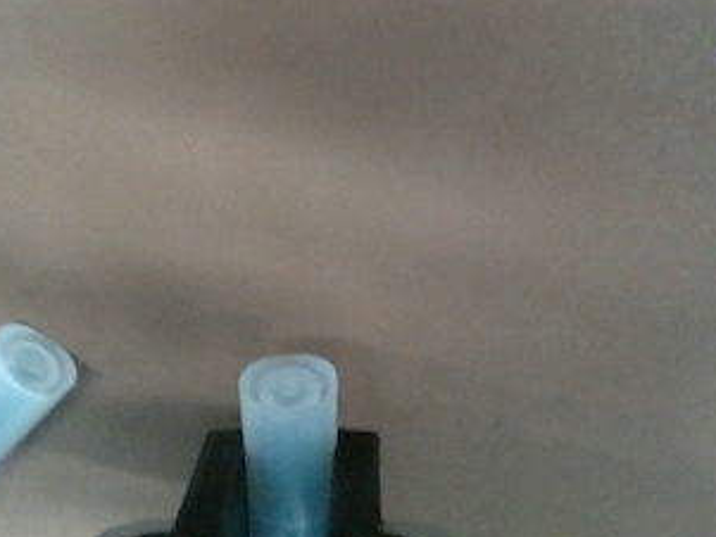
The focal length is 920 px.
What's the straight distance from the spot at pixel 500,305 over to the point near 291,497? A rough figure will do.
About 0.05 m, straight-line.
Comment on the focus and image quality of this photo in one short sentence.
The photo is blurry and grainy, with soft, dim lighting.
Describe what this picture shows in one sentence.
Two translucent pale blue cylindrical pieces, one in front of a black part at the bottom and one at the left edge, appear against a plain brownish-grey surface.
